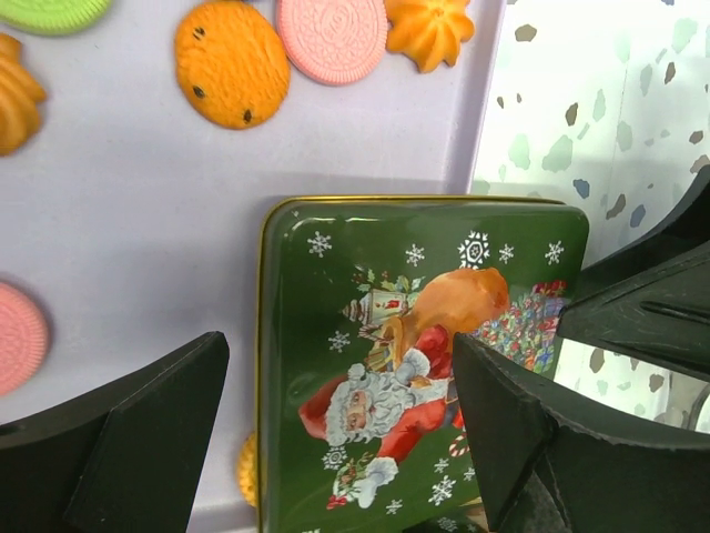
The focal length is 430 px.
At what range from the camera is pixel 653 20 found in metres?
0.245

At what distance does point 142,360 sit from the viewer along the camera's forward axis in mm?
172

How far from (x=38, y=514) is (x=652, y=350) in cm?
21.2

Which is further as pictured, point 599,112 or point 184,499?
point 599,112

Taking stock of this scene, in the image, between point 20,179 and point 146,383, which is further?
point 20,179

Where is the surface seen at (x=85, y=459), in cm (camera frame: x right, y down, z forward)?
(-4.6, 3.1, 7.1)

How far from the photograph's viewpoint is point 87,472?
0.232ft

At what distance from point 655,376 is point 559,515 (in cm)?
32.0

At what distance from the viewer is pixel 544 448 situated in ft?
0.251

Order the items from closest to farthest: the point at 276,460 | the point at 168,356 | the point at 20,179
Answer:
the point at 168,356
the point at 20,179
the point at 276,460

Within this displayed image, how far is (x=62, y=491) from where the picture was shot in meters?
0.065

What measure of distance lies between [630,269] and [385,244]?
0.160m

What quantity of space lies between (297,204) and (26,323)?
103 millimetres

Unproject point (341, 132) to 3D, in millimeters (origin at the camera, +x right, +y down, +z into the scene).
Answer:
(-9, -58, 184)

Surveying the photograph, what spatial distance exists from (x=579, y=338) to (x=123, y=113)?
0.207m

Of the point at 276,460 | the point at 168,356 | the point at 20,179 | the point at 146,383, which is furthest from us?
the point at 276,460

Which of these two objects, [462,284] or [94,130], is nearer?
[94,130]

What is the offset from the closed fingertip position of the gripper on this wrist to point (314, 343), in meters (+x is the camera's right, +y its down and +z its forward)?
(-0.010, 0.004, 0.018)

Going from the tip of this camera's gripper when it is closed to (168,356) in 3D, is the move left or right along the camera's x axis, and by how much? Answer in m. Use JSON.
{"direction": "left", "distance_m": 0.044}

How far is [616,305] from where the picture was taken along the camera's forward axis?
189mm

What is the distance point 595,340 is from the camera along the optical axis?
0.633 ft

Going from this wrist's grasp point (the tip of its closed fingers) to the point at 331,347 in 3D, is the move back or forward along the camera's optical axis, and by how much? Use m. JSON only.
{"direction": "forward", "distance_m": 0.022}

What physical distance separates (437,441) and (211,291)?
0.129 m

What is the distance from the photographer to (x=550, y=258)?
0.702 feet

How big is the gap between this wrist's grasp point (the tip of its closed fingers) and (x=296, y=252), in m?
0.035

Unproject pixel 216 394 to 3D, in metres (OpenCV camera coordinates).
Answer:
(-0.046, 0.039, 0.136)

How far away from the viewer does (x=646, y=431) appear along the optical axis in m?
0.067
